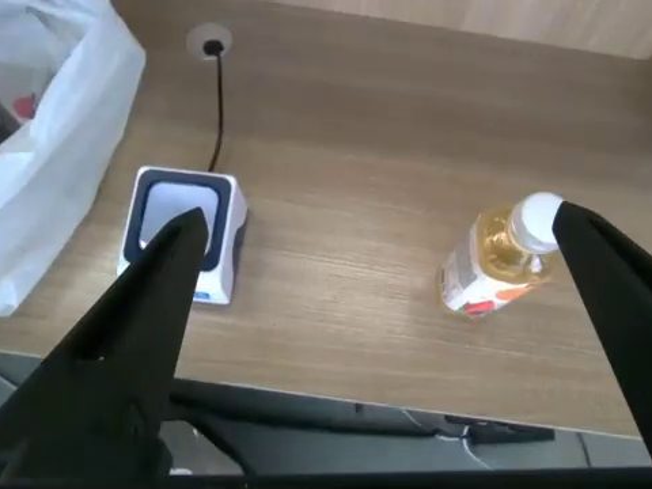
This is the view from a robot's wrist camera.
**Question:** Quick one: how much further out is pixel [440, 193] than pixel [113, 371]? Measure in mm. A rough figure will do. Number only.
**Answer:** 424

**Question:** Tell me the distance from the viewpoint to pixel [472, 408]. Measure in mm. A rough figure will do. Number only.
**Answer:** 423

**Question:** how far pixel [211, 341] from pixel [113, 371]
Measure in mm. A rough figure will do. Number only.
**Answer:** 372

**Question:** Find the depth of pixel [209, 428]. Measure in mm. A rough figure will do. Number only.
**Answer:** 1052

